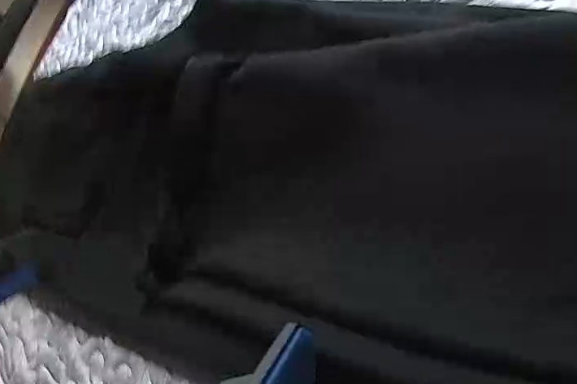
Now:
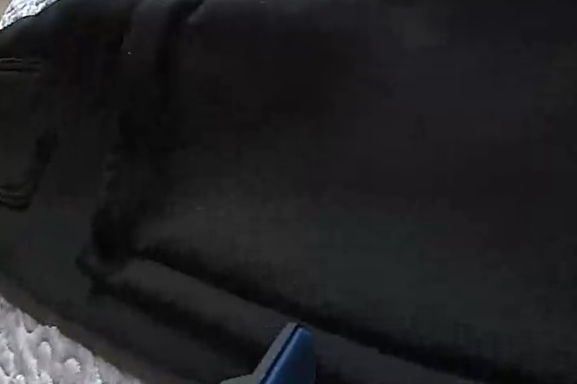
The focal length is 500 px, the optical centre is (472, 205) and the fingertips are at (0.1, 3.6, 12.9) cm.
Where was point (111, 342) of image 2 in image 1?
[162, 349]
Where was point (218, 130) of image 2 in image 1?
[256, 175]
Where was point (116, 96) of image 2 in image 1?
[164, 142]
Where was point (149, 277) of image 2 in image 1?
[199, 293]
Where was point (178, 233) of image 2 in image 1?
[225, 256]
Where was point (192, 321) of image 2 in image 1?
[238, 330]
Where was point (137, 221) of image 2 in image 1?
[188, 246]
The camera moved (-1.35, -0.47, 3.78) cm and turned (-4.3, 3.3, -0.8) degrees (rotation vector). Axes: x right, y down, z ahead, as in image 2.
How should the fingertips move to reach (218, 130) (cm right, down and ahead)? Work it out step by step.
Same point in image 1: (256, 175)
Lens distortion: too large to triangulate
Depth by eye ≈ 17.1 cm
Right of the camera ≈ -9.7 cm
Down from the camera ≈ -2.9 cm
From the fingertips = (right, down, depth) - fingertips = (-9.7, -2.9, 17.1) - (0.1, 3.6, 12.9) = (-9.8, -6.5, 4.2) cm
Between the fingers? no
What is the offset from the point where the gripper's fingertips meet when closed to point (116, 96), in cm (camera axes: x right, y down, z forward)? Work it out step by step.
Same point in image 1: (164, 142)
Lens distortion: too large to triangulate
Depth by eye ≈ 18.9 cm
Right of the camera ≈ -16.9 cm
Down from the camera ≈ -5.2 cm
From the fingertips = (right, down, depth) - fingertips = (-16.9, -5.2, 18.9) - (0.1, 3.6, 12.9) = (-17.0, -8.8, 6.0) cm
Between the fingers? no
